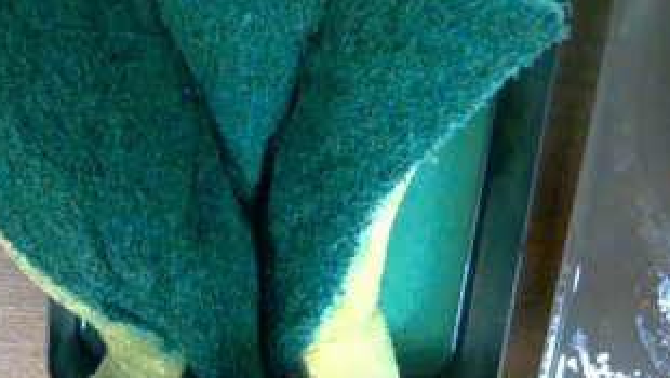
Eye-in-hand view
distance from camera to the point at (243, 210): 0.086 m
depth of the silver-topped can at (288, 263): No silver-topped can in this image
distant one of the point at (636, 195), the point at (385, 109): The point at (636, 195)
folded green-and-yellow sponge position in the image: (208, 83)
